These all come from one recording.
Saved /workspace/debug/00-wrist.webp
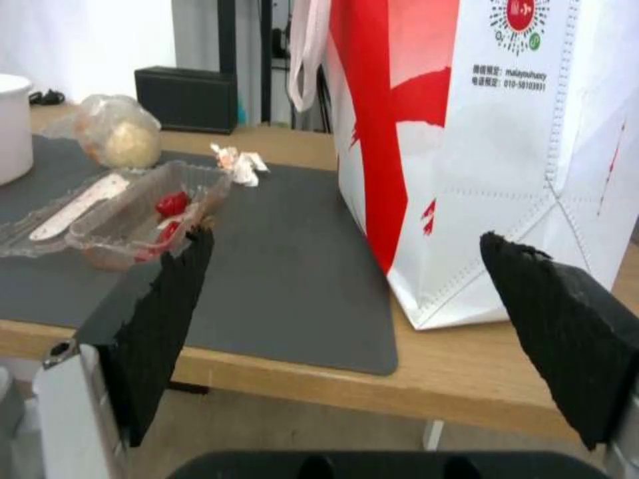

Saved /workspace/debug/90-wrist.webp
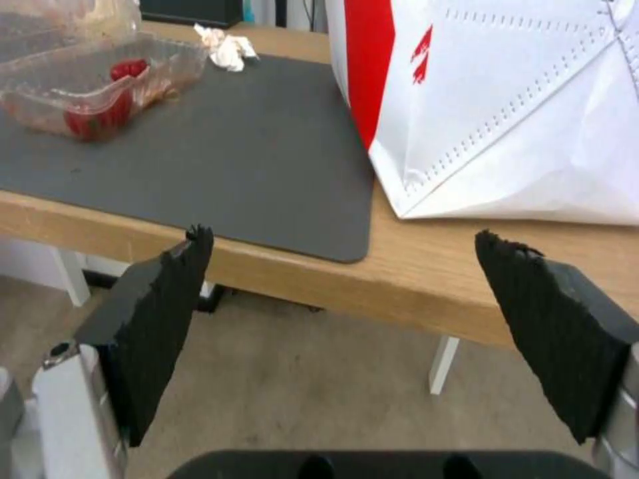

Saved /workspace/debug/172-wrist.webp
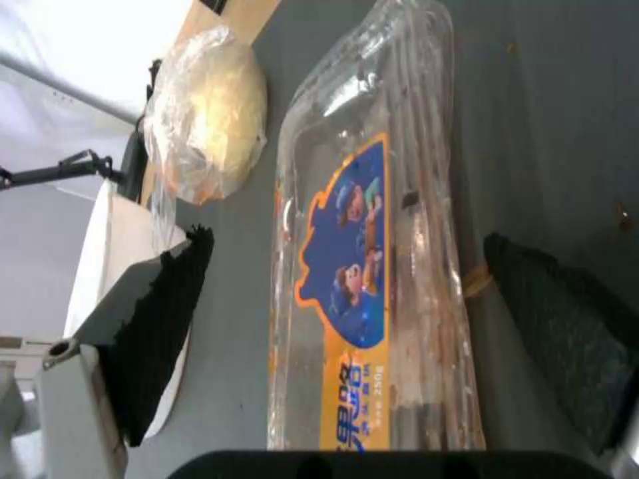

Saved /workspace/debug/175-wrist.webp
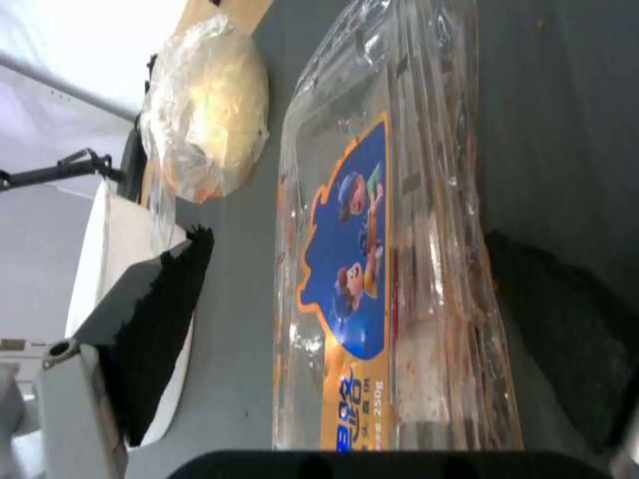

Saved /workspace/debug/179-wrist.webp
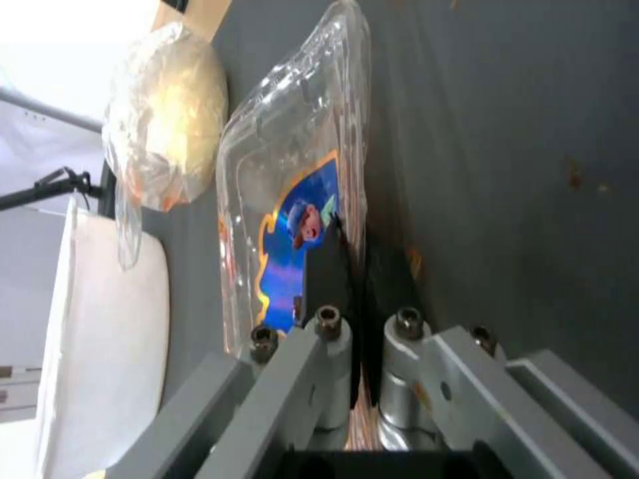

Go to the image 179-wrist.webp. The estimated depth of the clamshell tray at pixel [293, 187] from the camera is 7 inches.
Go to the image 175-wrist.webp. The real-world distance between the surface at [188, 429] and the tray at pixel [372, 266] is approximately 10 inches.
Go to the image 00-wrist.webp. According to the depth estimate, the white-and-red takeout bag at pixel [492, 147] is 10 inches from the camera.
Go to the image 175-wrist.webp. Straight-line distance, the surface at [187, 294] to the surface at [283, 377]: 4 inches.
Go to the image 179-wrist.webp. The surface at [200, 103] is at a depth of 10 inches.
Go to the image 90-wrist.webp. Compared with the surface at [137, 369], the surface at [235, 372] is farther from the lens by 37 inches.
